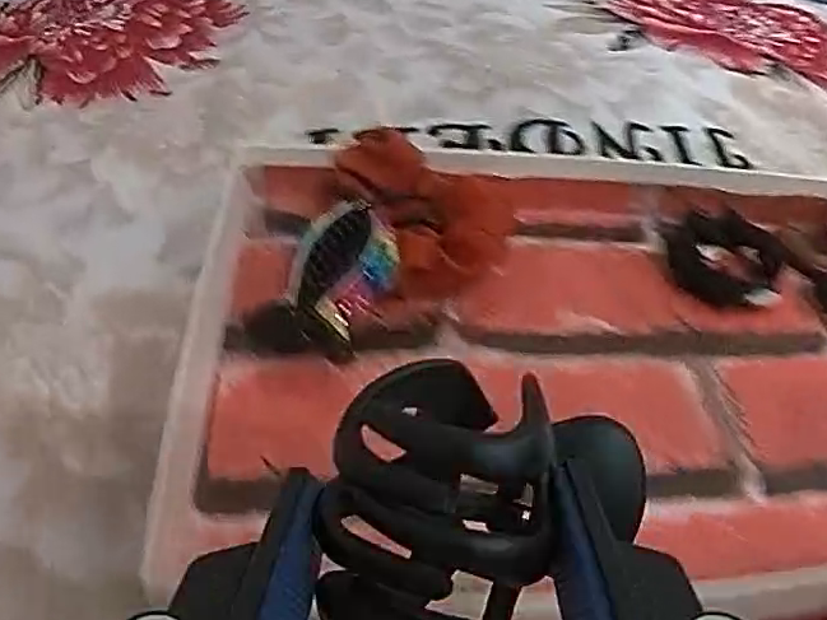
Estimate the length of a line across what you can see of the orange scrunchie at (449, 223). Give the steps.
Real span ~ 7.8 cm
Edge pixels: (393, 129), (473, 281)
Span in pixels = sqrt((473 - 393)**2 + (281 - 129)**2) = 172 px
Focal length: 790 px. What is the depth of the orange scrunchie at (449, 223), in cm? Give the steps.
Distance = focal length * real span / span in pixels = 790 * 7.8 / 172 = 35.8 cm
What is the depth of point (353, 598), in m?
0.114
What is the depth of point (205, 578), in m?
0.085
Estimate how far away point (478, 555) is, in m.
0.101
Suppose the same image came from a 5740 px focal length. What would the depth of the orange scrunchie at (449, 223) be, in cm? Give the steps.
Distance = focal length * real span / span in pixels = 5740 * 7.8 / 172 = 260.3 cm
